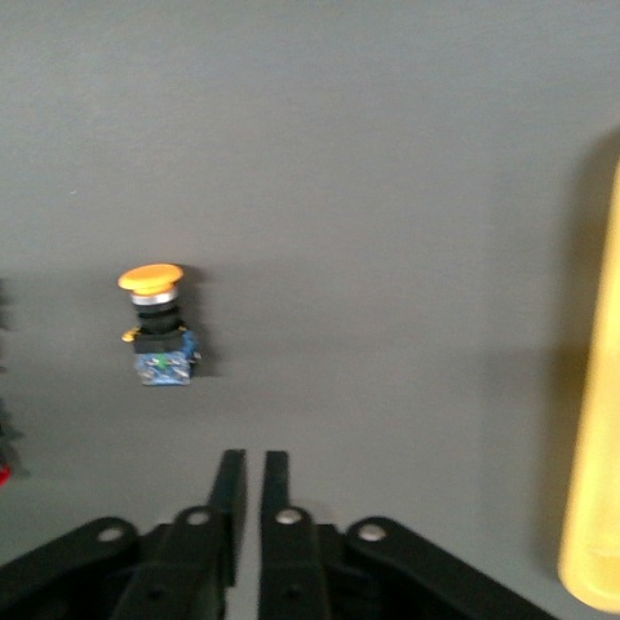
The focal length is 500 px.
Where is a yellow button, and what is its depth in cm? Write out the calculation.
Location: (147, 280)
Endpoints: (121, 285), (181, 275)
Span in pixels = √((181 - 121)² + (285 - 275)²) = 61 px
True span ≈ 3.9 cm
Distance = focal length × true span / span in pixels = 500 × 3.9 / 61 = 32.0 cm
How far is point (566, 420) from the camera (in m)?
0.336
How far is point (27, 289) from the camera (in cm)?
36.5
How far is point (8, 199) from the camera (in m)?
0.343
